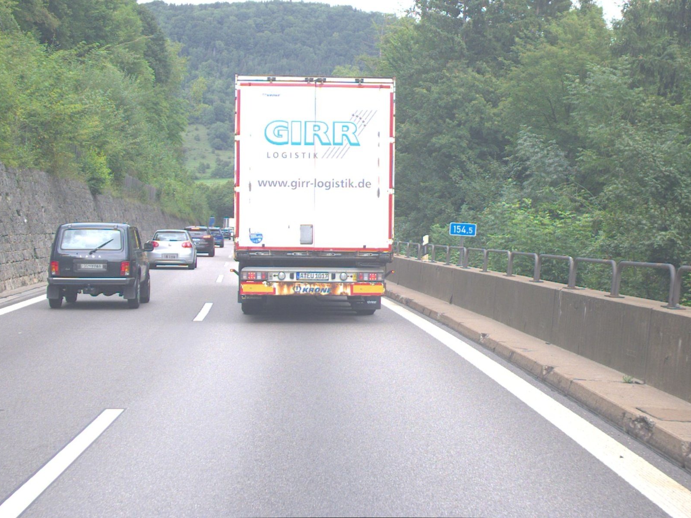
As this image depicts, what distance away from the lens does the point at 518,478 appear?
9.23 metres

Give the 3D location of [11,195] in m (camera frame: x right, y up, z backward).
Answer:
(-7.90, 1.49, -34.99)

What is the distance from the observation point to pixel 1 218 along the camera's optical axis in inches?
1292

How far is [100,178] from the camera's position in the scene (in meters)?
57.0

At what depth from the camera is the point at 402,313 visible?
26.5 m

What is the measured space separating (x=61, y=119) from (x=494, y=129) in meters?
32.5

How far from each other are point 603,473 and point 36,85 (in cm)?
3702

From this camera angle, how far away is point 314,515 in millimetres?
8032

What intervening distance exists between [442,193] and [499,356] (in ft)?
187

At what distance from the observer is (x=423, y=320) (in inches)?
965

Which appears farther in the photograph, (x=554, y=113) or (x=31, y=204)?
(x=554, y=113)

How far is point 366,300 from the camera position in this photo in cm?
2471

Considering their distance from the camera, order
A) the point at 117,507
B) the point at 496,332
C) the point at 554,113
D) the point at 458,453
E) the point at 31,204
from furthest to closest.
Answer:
1. the point at 554,113
2. the point at 31,204
3. the point at 496,332
4. the point at 458,453
5. the point at 117,507

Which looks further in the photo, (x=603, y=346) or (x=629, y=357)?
(x=603, y=346)

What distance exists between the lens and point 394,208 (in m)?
22.9

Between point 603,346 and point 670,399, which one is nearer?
point 670,399

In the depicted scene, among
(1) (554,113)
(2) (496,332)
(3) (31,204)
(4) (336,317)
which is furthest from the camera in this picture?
(1) (554,113)

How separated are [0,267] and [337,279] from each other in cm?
1068

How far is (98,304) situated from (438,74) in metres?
52.7

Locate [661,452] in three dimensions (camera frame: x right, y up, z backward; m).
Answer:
(2.22, -1.35, -10.37)

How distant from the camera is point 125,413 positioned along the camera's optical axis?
12.2 metres

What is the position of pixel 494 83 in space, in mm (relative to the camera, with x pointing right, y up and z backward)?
(7452, 8767, -74052)

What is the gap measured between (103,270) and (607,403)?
15.2 meters
